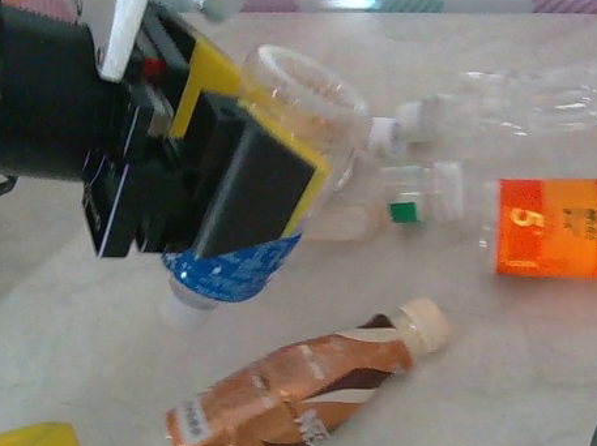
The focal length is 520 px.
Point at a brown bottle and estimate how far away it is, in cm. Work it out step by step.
Location: (285, 402)
Edge pixels: (284, 345), (332, 432)
Apparent size = sqrt((332 - 284)^2 + (432 - 345)^2) = 99 px
Physical size ≈ 5.4 cm
Depth = focal length * physical size / apparent size = 520 * 5.4 / 99 = 28.4 cm
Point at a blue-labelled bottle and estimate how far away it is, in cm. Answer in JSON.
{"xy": [288, 89], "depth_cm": 23.1}
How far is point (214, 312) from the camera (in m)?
0.381
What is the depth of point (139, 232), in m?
0.188
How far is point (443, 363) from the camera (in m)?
0.311
